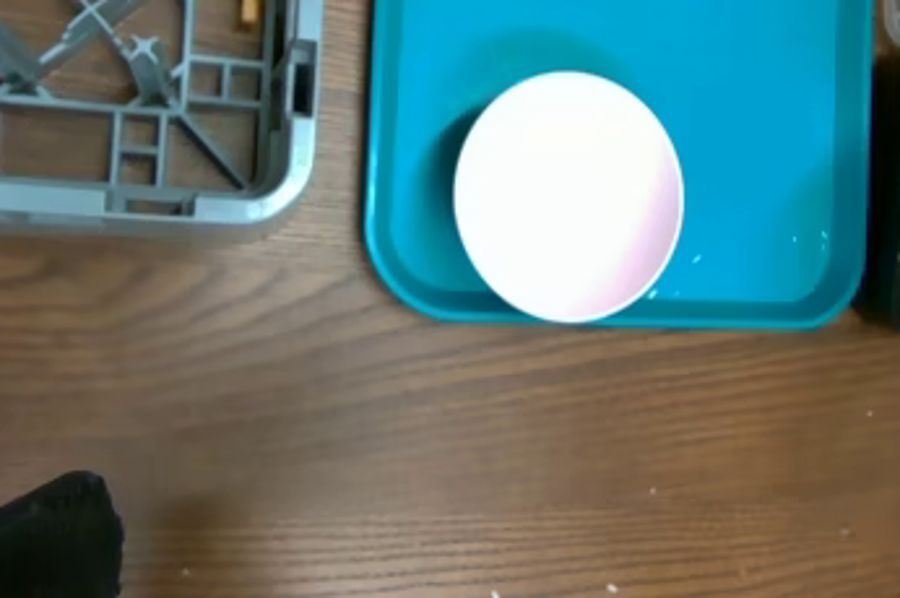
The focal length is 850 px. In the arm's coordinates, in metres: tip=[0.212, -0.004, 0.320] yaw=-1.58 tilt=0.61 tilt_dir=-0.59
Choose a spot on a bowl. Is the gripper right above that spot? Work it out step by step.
Bowl: pixel (565, 175)
Where the gripper would land: (275, 320)
Error right in the image: about 0.140 m
Error up in the image: about 0.073 m
Image right, in the arm's axes = (cos(yaw), sin(yaw)) = (cos(-1.58), sin(-1.58)) = (-0.009, -1.000)
Image up, in the arm's axes = (-sin(yaw), cos(yaw)) = (1.000, -0.009)
Move = error right * image right + error up * image up = 0.140 * (-0.009, -1.000) + 0.073 * (1.000, -0.009) = (0.072, -0.141) m
Target = tip + move = (0.212, -0.004) + (0.072, -0.141) = (0.284, -0.145) m
Length of the move = sqrt(0.072^2 + (-0.141)^2) = 0.158 m
Lined up (within 0.02 m)? 0.158 >= 0.02, so no
